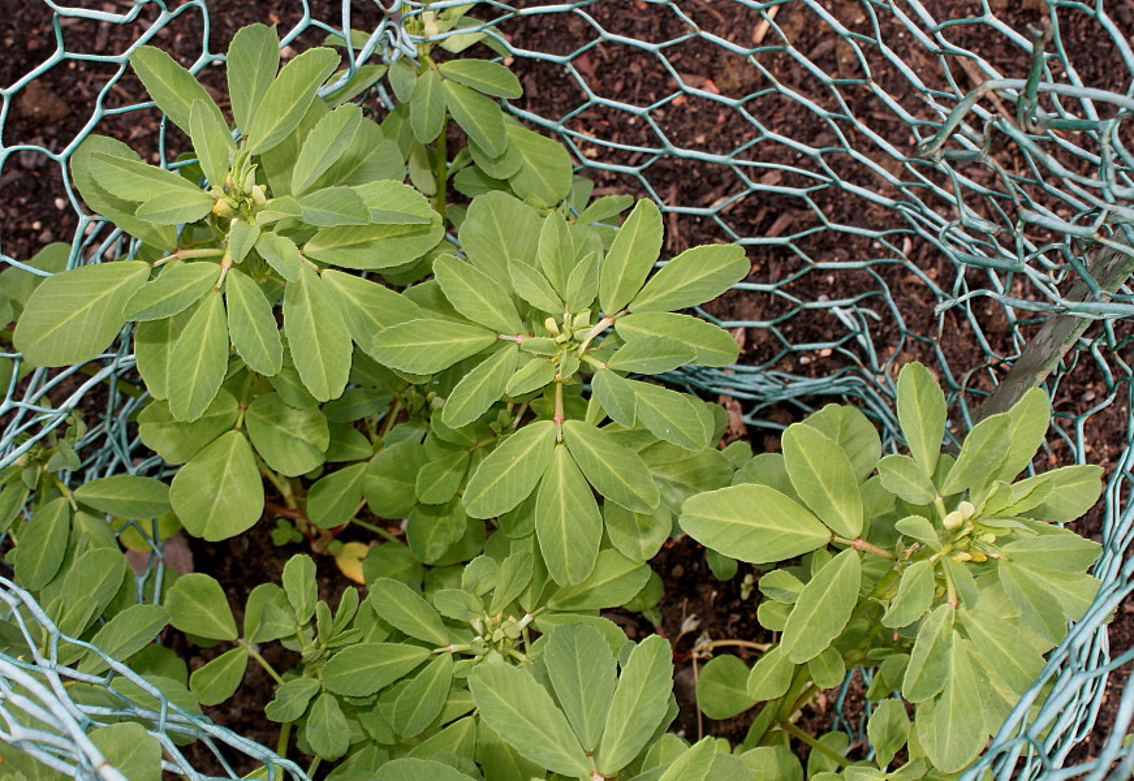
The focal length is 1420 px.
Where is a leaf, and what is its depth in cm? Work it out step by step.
Pixel: (753, 523)
Edges: (681, 512), (829, 536)
Size in the image = sqrt((829 - 681)**2 + (536 - 512)**2) = 150 px
True size ~ 3.0 cm
Distance = focal length * true size / size in the image = 1420 * 3.0 / 150 = 28.4 cm
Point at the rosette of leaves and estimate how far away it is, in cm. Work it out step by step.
Pixel: (546, 365)
Edges: (550, 212), (581, 579)
Size in the image = sqrt((581 - 550)**2 + (579 - 212)**2) = 368 px
True size ~ 7.5 cm
Distance = focal length * true size / size in the image = 1420 * 7.5 / 368 = 28.9 cm
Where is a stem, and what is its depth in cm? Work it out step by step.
Pixel: (814, 743)
Edges: (780, 723), (849, 766)
Size in the image = sqrt((849 - 780)**2 + (766 - 723)**2) = 81 px
True size ~ 2.0 cm
Distance = focal length * true size / size in the image = 1420 * 2.0 / 81 = 35.1 cm
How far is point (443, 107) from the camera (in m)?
0.326
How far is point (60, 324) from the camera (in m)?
0.291
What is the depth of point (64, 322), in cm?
29.1
